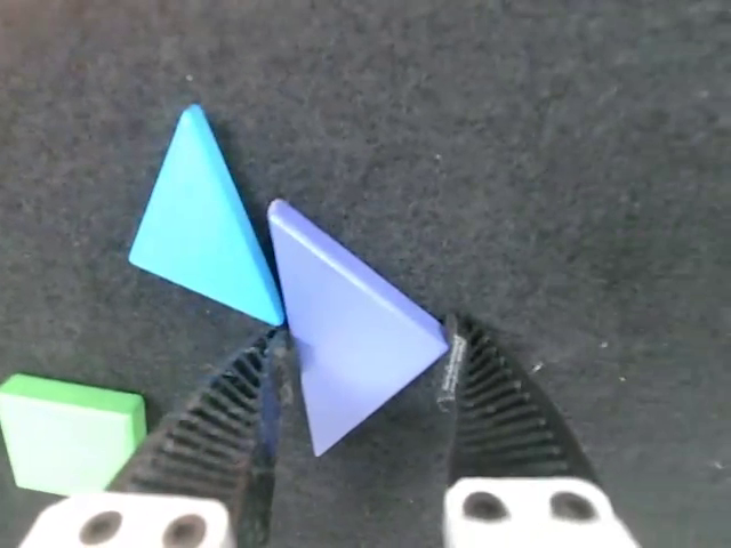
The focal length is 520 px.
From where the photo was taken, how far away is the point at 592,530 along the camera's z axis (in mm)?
73

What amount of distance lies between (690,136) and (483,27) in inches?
1.76

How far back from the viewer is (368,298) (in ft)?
0.367

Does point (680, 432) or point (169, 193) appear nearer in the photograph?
point (169, 193)

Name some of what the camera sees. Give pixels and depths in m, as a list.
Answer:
- purple triangle (348,320): 0.115 m
- blue triangle (206,217): 0.107 m

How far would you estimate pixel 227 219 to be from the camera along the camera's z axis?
0.352ft

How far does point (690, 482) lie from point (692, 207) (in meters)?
0.085

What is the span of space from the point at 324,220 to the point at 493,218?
0.116ft

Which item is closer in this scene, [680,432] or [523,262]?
[523,262]

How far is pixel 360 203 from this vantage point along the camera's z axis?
107 millimetres

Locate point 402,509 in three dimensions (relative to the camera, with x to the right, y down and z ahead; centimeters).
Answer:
(1.3, 7.1, 15.3)

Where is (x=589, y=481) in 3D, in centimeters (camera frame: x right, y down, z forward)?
(3.6, 3.4, 8.1)

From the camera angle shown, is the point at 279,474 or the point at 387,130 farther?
the point at 279,474

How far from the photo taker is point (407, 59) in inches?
3.69

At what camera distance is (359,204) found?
108 mm

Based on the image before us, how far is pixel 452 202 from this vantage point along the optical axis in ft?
0.349

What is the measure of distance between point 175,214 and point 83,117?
0.025m

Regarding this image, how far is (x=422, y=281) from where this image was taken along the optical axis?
0.115 m
